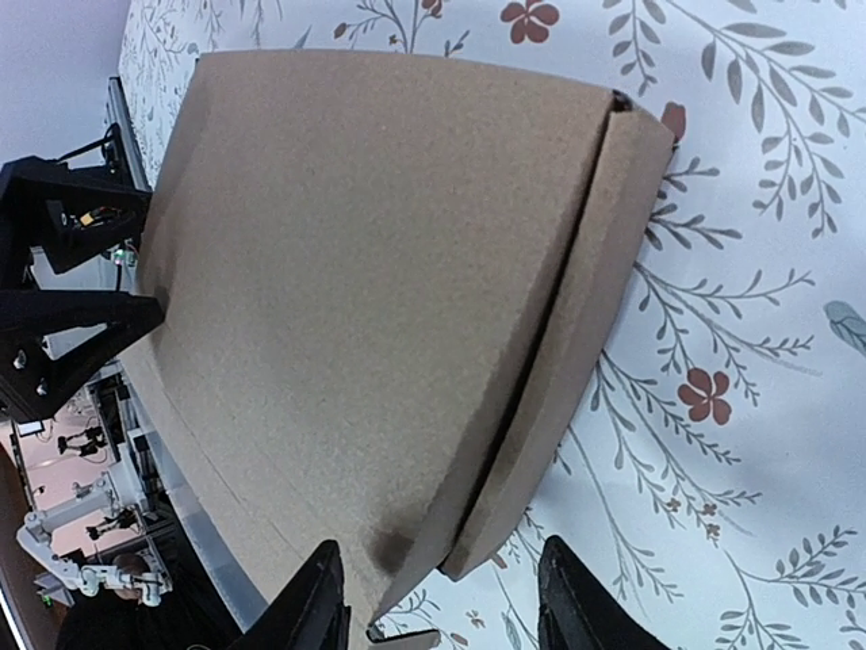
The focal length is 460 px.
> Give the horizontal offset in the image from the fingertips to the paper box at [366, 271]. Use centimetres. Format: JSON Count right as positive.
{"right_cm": -1.6}
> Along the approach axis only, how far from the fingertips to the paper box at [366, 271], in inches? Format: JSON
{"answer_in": 1.1}
